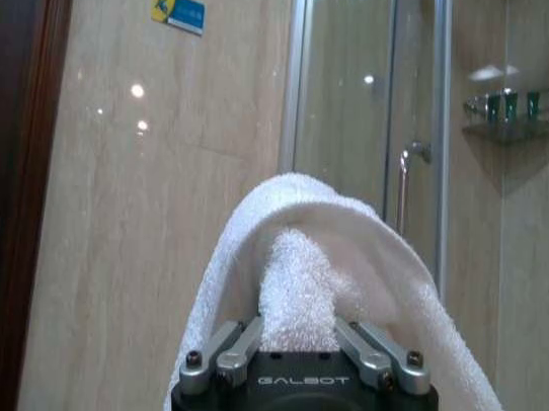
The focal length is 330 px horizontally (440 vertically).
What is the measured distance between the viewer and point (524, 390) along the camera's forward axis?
3.204 ft

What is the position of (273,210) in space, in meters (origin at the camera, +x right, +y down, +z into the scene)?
(0.000, 0.002, 0.183)

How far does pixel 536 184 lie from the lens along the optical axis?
1.056 m

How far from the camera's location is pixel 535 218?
104.3 centimetres

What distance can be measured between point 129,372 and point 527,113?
1259 mm

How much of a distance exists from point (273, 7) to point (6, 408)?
0.883 meters

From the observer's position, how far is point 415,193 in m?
0.455

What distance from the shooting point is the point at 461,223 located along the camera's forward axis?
108.0cm

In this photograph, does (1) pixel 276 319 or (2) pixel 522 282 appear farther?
(2) pixel 522 282

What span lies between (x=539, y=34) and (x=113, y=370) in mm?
1495

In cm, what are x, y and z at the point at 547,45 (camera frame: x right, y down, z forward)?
(91.4, -40.3, 109.1)

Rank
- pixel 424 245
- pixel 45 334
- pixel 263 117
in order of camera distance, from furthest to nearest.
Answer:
pixel 263 117 > pixel 45 334 > pixel 424 245

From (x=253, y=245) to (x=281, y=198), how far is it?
0.025 meters

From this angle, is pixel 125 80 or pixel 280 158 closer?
pixel 125 80

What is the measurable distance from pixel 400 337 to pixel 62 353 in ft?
2.363

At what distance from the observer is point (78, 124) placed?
2.290ft

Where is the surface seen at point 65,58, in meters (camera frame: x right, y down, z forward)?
(-0.440, -0.233, 0.694)

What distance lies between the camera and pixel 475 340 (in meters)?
1.067

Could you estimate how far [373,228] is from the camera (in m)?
0.177

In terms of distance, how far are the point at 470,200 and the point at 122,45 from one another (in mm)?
1097

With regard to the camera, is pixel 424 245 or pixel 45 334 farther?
pixel 45 334

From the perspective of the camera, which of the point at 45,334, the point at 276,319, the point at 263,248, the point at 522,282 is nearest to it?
the point at 276,319

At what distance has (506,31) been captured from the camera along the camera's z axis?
122.2 cm
